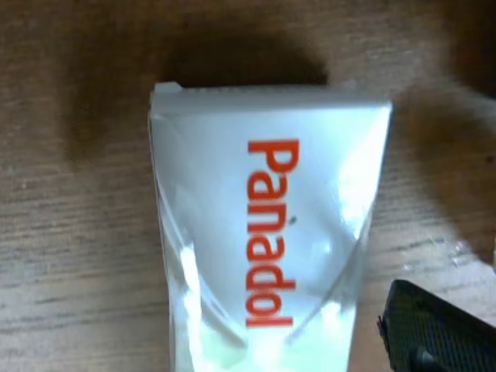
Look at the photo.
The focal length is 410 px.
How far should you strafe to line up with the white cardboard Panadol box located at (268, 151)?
right 0.7 in
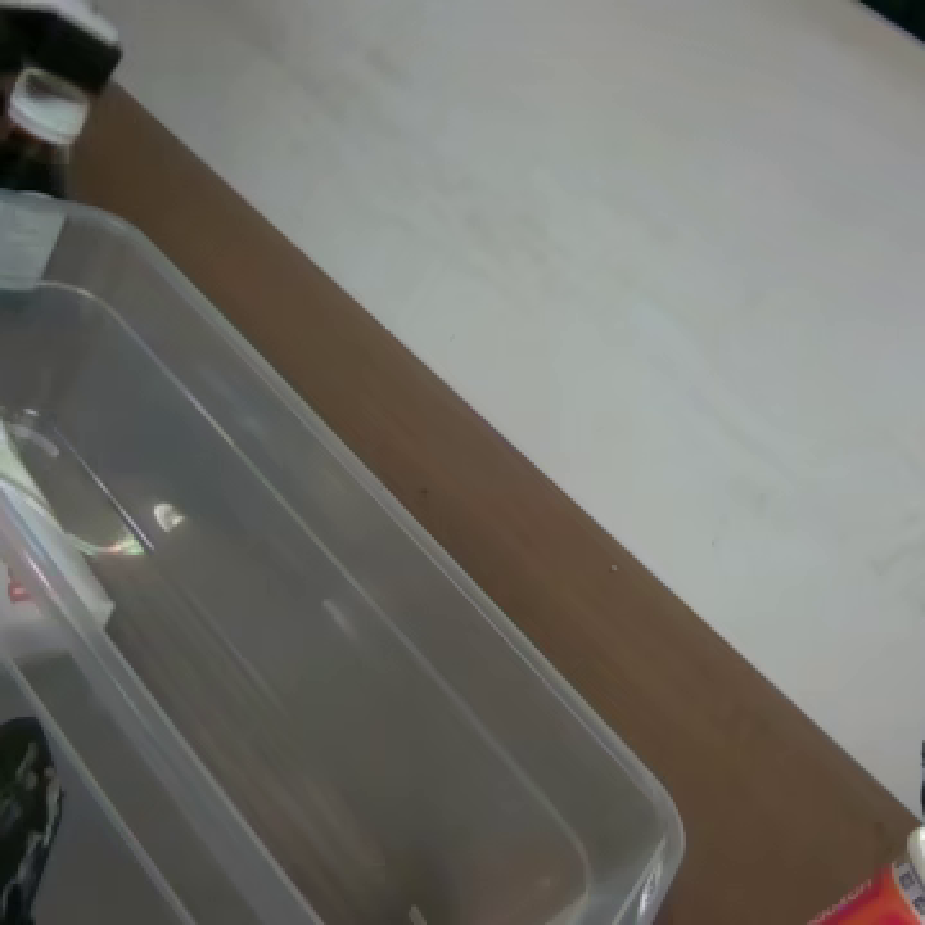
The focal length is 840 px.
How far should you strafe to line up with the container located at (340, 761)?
left 1.8 in
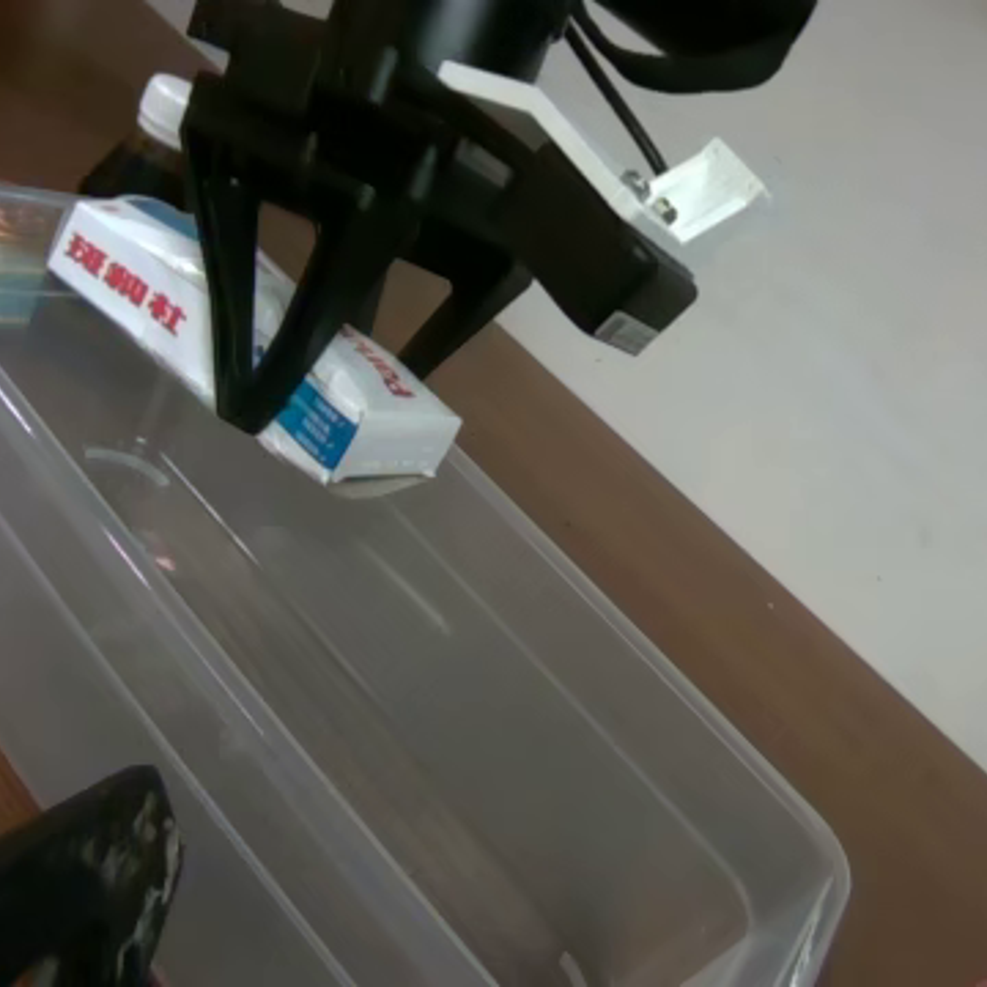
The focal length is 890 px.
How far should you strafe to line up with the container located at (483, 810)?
left 1.8 in
